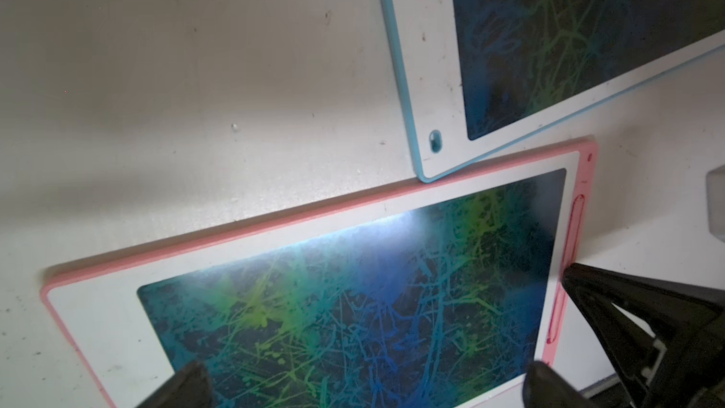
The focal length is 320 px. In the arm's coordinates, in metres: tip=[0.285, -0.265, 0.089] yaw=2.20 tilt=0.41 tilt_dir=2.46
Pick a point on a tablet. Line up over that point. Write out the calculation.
Tablet: at (366, 314)
Spot straight below the gripper: (309, 254)
Offset right in the image ~ 0.031 m
Offset up in the image ~ -0.045 m
Image right, in the arm's axes = (cos(yaw), sin(yaw)) = (cos(2.20), sin(2.20)) = (-0.589, 0.808)
Image up, in the arm's axes = (-sin(yaw), cos(yaw)) = (-0.808, -0.589)
Move = offset right * image right + offset up * image up = 0.031 * (-0.589, 0.808) + (-0.045) * (-0.808, -0.589) = (0.018, 0.052) m
New position = tip + move = (0.285, -0.265) + (0.018, 0.052) = (0.303, -0.213) m
Length of the move = sqrt(0.018**2 + 0.052**2) = 0.055 m
Lined up to begin with (within 0.02 m)? 0.055 >= 0.02, so no
